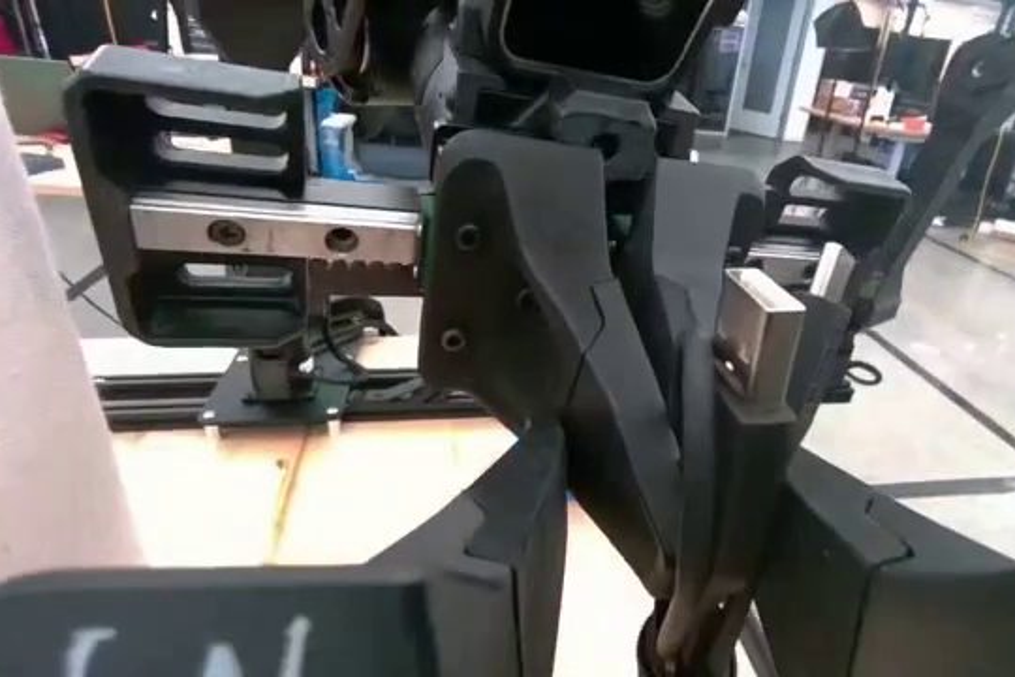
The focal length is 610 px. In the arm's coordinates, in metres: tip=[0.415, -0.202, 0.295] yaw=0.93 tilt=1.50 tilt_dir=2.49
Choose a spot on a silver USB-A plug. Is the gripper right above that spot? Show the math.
Silver USB-A plug: at (764, 337)
Where the gripper would land: (655, 450)
Offset right in the image ≈ 0.009 m
Offset up in the image ≈ -0.017 m (measured parallel to the ground, though from here the point appears above the landing spot)
Image right, in the arm's axes = (cos(yaw), sin(yaw)) = (cos(0.93), sin(0.93)) = (0.598, 0.802)
Image up, in the arm's axes = (-sin(yaw), cos(yaw)) = (-0.802, 0.598)
Move = offset right × image right + offset up × image up = 0.009 × (0.598, 0.802) + (-0.017) × (-0.802, 0.598) = (0.019, -0.003) m
Target = tip + move = (0.415, -0.202) + (0.019, -0.003) = (0.434, -0.205) m
Distance to move = √(0.019² + (-0.003)²) = 0.019 m
Lined up (within 0.02 m)? 0.019 < 0.02, so yes
